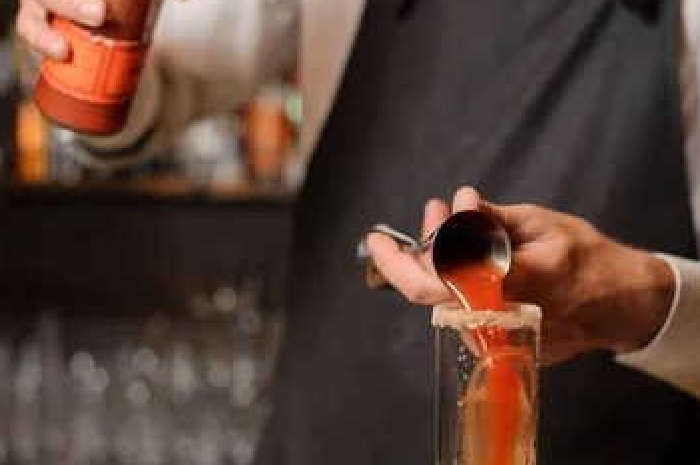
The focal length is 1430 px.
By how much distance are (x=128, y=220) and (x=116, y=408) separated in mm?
536

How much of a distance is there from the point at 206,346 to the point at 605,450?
195 centimetres

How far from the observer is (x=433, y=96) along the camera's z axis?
1631 millimetres

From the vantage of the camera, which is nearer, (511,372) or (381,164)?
(511,372)

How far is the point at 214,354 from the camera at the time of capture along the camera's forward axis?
11.2ft

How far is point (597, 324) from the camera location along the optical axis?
3.95ft

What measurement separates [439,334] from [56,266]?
263 centimetres

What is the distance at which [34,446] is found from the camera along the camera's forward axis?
3130 mm

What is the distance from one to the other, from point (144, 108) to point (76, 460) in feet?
5.26

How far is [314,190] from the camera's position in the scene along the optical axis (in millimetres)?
1673

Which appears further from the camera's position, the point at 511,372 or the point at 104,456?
the point at 104,456

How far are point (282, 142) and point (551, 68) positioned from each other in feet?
5.18

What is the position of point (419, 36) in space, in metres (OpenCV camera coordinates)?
(0.08, -0.22, 1.64)

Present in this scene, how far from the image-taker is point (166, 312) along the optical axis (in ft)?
11.3

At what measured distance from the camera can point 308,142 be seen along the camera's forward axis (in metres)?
1.74

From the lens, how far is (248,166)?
3126 millimetres

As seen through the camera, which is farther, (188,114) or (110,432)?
(110,432)

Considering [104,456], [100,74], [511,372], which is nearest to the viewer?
[511,372]

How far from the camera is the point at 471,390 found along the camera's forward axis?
0.98 m

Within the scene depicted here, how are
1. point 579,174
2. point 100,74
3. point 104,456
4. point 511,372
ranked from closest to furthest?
point 511,372
point 100,74
point 579,174
point 104,456

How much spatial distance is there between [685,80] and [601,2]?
127mm

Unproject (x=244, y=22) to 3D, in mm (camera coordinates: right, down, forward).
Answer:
(-126, -250, 1730)

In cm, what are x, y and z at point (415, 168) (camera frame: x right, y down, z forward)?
(7, -7, 161)
